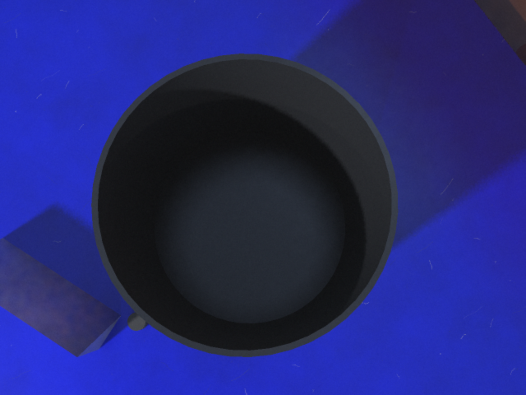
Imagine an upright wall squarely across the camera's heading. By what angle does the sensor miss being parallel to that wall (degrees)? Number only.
81
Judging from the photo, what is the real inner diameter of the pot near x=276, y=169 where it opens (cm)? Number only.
19.8
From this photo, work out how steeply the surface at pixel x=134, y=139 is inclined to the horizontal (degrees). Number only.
88
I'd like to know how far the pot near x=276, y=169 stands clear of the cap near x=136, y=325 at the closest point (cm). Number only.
3.3
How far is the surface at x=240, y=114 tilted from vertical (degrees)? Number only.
3
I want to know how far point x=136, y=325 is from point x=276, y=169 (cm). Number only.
19.7
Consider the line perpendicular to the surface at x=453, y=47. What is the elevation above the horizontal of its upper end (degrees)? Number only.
90
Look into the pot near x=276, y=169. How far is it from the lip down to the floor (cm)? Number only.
16.5
